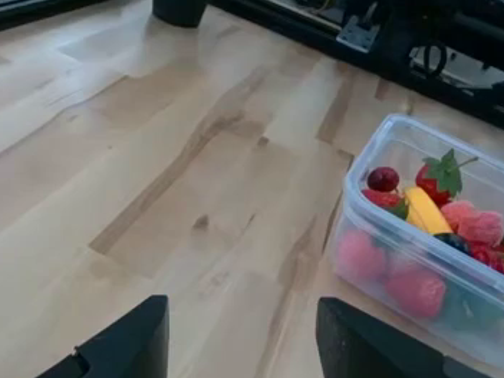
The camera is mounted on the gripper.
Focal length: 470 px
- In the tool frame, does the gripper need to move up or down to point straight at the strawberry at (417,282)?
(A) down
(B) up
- A
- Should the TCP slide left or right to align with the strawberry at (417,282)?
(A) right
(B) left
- A
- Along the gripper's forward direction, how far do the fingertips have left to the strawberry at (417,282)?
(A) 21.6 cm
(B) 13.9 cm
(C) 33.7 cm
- B
